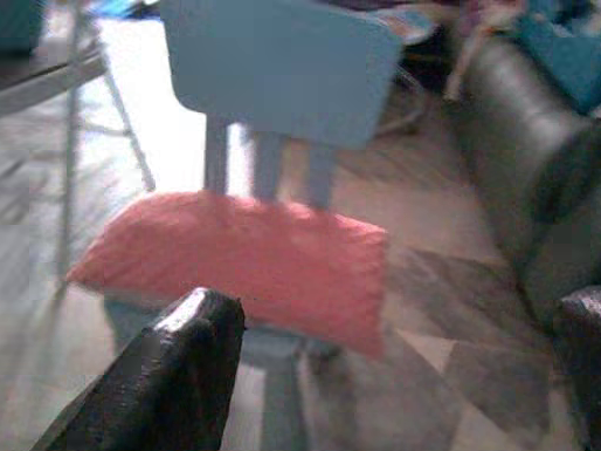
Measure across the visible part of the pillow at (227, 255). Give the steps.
Actual span ≈ 41.0 cm
Edges: (107, 228), (384, 291)
Span in pixels = √((384 - 107)² + (291 - 228)²) = 284 px
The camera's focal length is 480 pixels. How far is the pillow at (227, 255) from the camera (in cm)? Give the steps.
Depth = focal length · actual span / span in pixels = 480 · 41.0 / 284 = 69.3 cm
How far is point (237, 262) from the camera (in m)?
0.66
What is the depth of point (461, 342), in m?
1.09
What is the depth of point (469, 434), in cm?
93.1
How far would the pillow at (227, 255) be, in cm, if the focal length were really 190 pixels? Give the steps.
Depth = focal length · actual span / span in pixels = 190 · 41.0 / 284 = 27.4 cm
